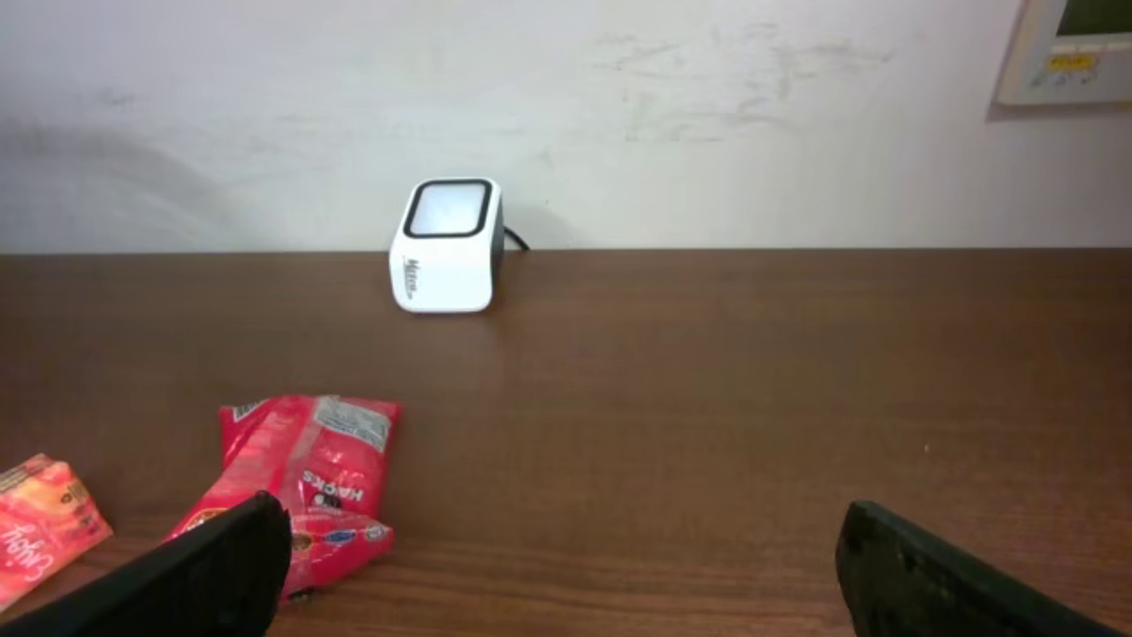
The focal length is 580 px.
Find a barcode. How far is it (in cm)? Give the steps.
Pixel: (359, 423)
Opposite edges: (319, 405), (386, 435)
Apparent size = sqrt((386 - 319)^2 + (435 - 405)^2) = 73 px
Real size: about 4.3 cm
Depth = focal length * real size / apparent size = 580 * 4.3 / 73 = 34.2 cm
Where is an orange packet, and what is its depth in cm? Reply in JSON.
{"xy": [53, 524], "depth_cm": 28.3}
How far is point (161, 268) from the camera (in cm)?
64.6
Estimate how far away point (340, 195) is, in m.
0.632
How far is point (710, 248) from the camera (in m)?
0.611
